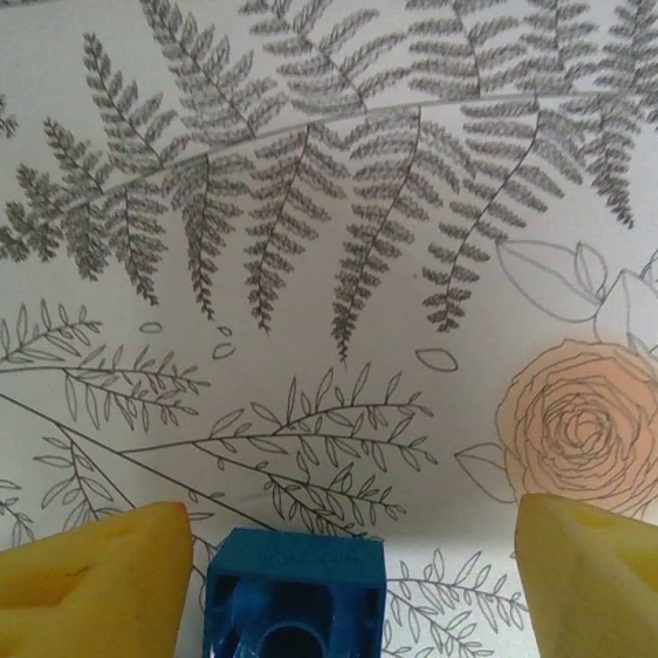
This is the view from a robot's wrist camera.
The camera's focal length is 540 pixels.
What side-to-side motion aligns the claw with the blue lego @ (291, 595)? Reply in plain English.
Laterally, the blue lego @ (291, 595) lies away from the gripper tips by 0.011 metres left.
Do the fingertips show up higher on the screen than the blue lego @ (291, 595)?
Yes.
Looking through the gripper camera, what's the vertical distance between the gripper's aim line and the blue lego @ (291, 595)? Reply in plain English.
To line the gripper up with the blue lego @ (291, 595) in its own frame, it must move 0.016 metres down.
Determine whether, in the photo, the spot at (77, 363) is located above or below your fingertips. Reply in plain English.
The spot at (77, 363) appears above the fingertips in the photo.
